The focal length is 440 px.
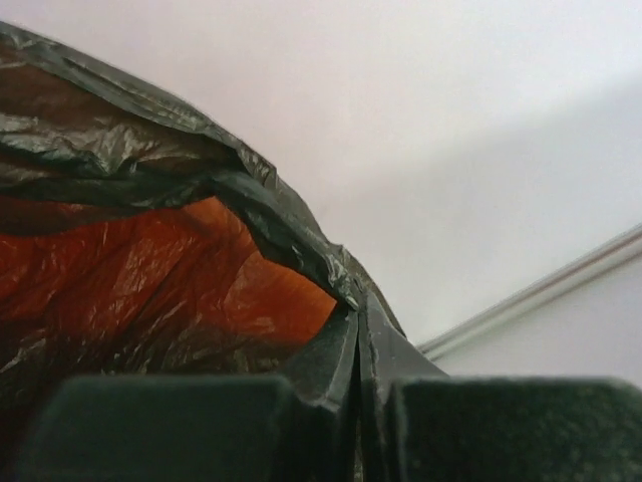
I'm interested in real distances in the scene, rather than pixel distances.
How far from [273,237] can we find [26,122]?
0.082m

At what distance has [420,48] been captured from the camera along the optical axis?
16.54 inches

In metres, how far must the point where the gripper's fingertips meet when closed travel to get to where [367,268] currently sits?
0.528

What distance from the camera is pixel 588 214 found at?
1.721 ft

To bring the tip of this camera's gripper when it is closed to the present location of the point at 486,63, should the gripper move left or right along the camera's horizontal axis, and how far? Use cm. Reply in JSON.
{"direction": "right", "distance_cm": 15.1}

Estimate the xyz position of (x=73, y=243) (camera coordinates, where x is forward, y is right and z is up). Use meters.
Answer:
(0.282, -0.152, -0.002)

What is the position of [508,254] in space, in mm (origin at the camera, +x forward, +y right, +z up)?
(599, 268, -19)

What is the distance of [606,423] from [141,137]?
140 mm

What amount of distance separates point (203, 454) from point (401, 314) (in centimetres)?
74.5

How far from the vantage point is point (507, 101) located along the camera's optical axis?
44.1 cm

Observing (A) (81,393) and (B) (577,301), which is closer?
(A) (81,393)

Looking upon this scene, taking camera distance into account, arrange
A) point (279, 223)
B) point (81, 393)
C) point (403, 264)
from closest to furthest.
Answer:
point (81, 393) < point (279, 223) < point (403, 264)

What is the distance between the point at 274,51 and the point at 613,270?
0.505 meters

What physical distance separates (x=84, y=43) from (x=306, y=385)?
0.528 m

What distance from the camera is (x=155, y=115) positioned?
0.445ft

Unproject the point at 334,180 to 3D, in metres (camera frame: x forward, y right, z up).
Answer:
(0.556, 0.018, 0.077)

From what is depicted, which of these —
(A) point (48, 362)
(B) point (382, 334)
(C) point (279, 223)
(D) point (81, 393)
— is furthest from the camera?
(A) point (48, 362)

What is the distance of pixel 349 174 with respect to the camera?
54.5 centimetres

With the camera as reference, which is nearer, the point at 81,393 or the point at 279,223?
the point at 81,393

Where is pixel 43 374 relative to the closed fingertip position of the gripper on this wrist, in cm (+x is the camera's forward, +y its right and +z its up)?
(10.7, -16.8, -5.5)

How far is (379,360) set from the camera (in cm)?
8.4

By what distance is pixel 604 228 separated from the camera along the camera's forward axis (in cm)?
53.6

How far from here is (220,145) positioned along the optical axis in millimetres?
139

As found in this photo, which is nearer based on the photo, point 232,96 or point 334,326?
point 334,326

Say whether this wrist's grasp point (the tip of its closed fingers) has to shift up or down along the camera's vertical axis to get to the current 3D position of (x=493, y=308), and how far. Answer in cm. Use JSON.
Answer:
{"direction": "down", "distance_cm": 9.1}

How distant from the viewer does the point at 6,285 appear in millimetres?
275

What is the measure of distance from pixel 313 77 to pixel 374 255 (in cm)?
28.4
